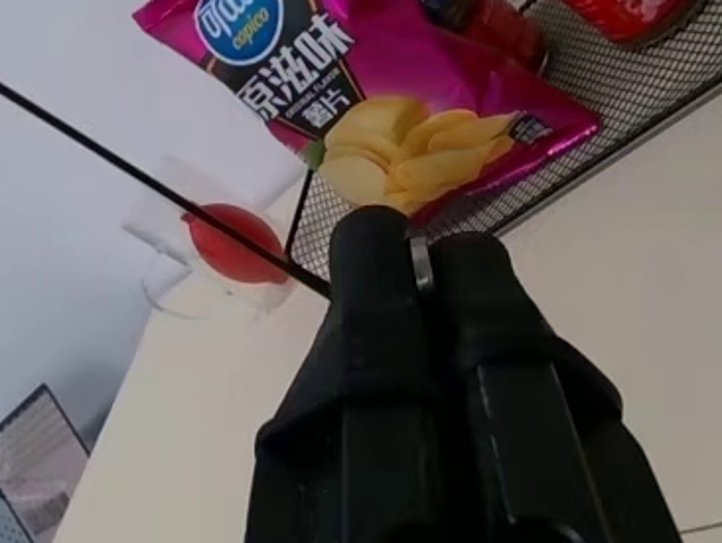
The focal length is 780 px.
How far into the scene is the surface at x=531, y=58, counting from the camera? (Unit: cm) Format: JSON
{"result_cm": 40.9}
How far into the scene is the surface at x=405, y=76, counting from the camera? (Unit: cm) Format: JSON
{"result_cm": 33.1}
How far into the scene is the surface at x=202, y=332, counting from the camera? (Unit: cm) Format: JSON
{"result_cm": 69.2}
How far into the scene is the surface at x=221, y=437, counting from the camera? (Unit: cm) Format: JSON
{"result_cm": 52.9}
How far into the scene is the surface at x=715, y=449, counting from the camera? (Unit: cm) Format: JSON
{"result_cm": 22.3}
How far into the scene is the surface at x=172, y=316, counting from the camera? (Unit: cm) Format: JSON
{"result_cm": 80.9}
